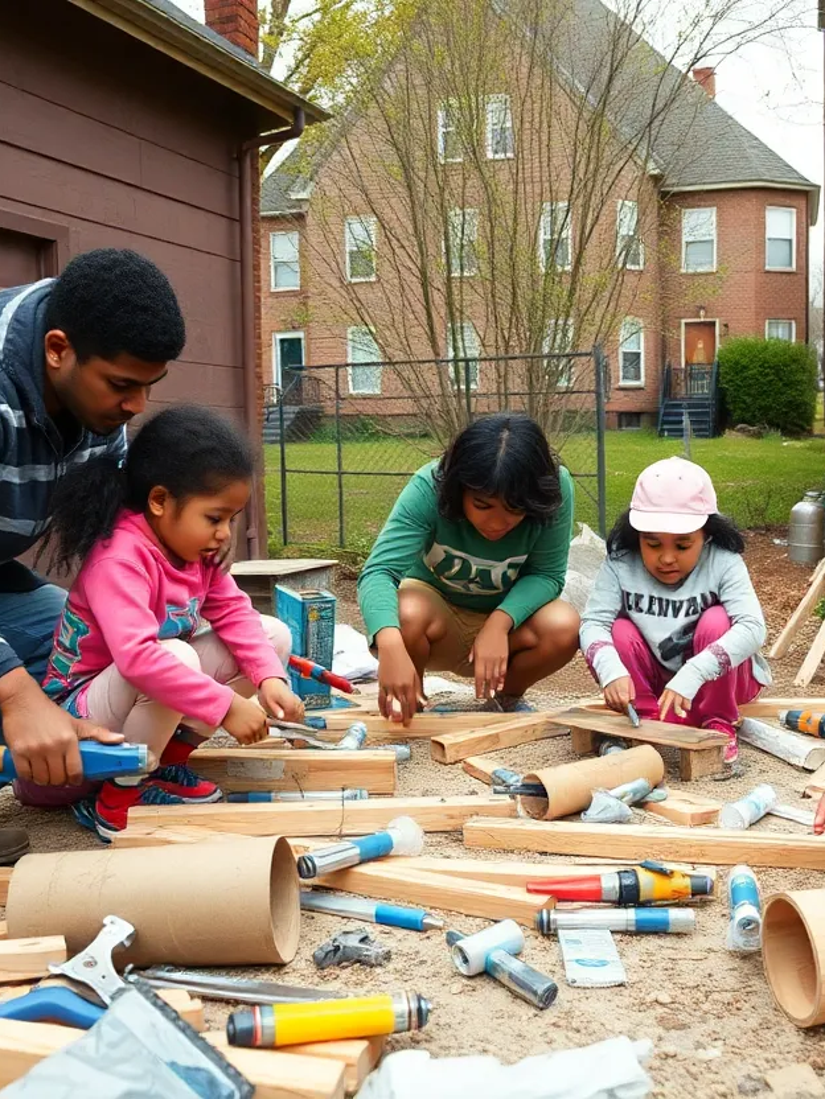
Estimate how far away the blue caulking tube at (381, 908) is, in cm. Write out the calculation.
Endpoints: (300, 897), (444, 924)
True size ≈ 36.5 cm
Apparent size = √((444 - 300)² + (924 - 897)²) = 147 px
Focal length ≈ 1170 px
Distance = focal length × true size / apparent size = 1170 × 36.5 / 147 = 290.5 cm
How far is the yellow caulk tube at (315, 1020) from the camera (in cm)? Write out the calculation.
Endpoints: (225, 1031), (430, 1010)
True size ≈ 36.6 cm
Apparent size = √((430 - 225)² + (1031 - 1010)²) = 206 px
Distance = focal length × true size / apparent size = 1170 × 36.6 / 206 = 207.9 cm
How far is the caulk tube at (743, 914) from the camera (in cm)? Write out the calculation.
Endpoints: (745, 865), (743, 953)
True size ≈ 20.3 cm
Apparent size = √((745 - 743)² + (953 - 865)²) = 88 px
Distance = focal length × true size / apparent size = 1170 × 20.3 / 88 = 269.9 cm
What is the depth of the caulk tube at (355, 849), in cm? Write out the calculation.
Endpoints: (297, 862), (422, 832)
True size ≈ 34.3 cm
Apparent size = √((422 - 297)² + (862 - 832)²) = 129 px
Distance = focal length × true size / apparent size = 1170 × 34.3 / 129 = 311.1 cm
